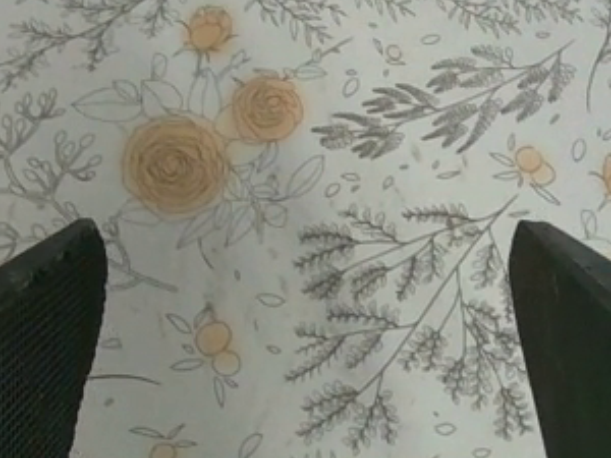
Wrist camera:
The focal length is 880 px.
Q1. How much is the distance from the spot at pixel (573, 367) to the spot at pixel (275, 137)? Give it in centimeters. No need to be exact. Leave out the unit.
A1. 23

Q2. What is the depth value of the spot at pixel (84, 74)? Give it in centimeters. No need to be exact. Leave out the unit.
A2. 33

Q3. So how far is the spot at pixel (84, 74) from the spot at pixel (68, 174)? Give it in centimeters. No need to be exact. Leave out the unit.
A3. 4

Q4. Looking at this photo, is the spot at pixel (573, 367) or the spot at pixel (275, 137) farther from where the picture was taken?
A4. spot at pixel (275, 137)

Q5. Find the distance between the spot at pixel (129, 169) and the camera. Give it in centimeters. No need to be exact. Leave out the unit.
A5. 33

